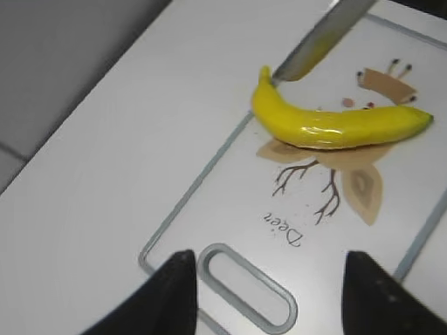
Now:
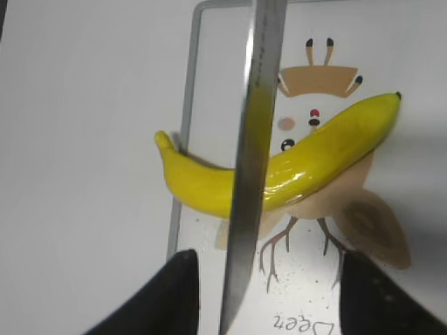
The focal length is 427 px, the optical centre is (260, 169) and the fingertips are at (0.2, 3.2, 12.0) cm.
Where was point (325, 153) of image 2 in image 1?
[361, 125]
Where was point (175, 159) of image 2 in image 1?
[266, 86]
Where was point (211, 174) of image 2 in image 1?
[283, 104]
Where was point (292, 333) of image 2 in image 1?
[273, 227]
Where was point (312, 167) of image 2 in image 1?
[347, 129]
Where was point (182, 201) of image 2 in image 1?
[254, 114]
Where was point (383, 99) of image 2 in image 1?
[419, 113]
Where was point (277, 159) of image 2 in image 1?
[325, 113]
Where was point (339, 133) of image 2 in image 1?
[378, 116]
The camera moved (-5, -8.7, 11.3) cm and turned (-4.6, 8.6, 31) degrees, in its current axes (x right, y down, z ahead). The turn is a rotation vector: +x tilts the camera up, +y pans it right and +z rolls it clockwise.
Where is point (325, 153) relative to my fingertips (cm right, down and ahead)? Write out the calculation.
Same point in image 1: (361, 125)
Lens distortion: small
With the camera's turn undone = (361, 125) rotated by (4.6, -8.6, -31) degrees = (253, 64)
Disparity in y = 64 − 153 = -89 px
Pixels from centre = 64 − 169 = -105 px
Depth = (focal length × move down − pixels from centre × move ahead) ÷ disparity = (427 × (-8.7) − (-105) × 11.3) ÷ (-89) = (-3714.9 − (-1186.5)) ÷ (-89) = -2528.4 ÷ (-89) = 28.4 cm
Right of the camera = (x − centre x) × depth ÷ focal length = (325 − 260) × 28.4 ÷ 427 = 4.3 cm
Down from the camera = (y − centre y) × depth ÷ focal length = (153 − 169) × 28.4 ÷ 427 = -1.1 cm
From the fingertips = (right, down, depth) − fingertips = (4.3, -1.1, 28.4) − (0.2, 3.2, 12.0) = (4.1, -4.3, 16.4) cm
Between the fingers? no
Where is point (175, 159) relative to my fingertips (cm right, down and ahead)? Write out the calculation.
Same point in image 1: (266, 86)
Lens distortion: small
With the camera's turn undone = (266, 86) rotated by (4.6, -8.6, -31) degrees = (149, 76)
Disparity in y = 76 − 159 = -83 px
Pixels from centre = 76 − 169 = -93 px
Depth = (focal length × move down − pixels from centre × move ahead) ÷ disparity = (427 × (-8.7) − (-93) × 11.3) ÷ (-83) = (-3714.9 − (-1050.9)) ÷ (-83) = -2664 ÷ (-83) = 32.1 cm
Right of the camera = (x − centre x) × depth ÷ focal length = (175 − 260) × 32.1 ÷ 427 = -6.4 cm
Down from the camera = (y − centre y) × depth ÷ focal length = (159 − 169) × 32.1 ÷ 427 = -0.8 cm
From the fingertips = (right, down, depth) − fingertips = (-6.4, -0.8, 32.1) − (0.2, 3.2, 12.0) = (-6.6, -4.0, 20.1) cm
Between the fingers? no
